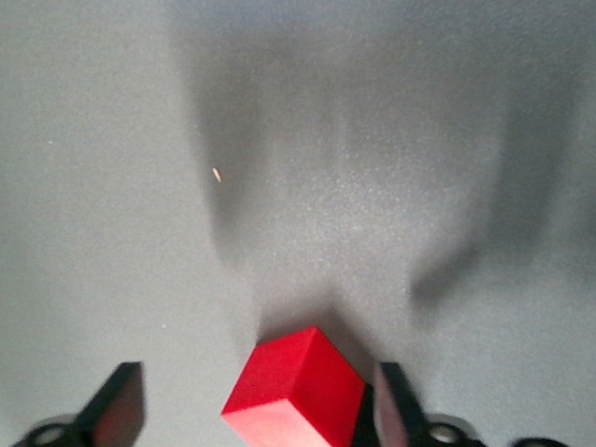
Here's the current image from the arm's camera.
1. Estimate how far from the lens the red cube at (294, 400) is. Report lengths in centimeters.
15.0 centimeters
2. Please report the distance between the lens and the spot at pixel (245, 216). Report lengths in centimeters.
16.0 centimeters
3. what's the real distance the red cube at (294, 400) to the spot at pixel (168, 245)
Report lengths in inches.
2.9 inches
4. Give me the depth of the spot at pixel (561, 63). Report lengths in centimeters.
10.9 centimeters
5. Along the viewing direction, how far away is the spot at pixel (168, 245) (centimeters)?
17.9 centimeters
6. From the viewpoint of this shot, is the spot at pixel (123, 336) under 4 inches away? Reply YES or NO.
NO
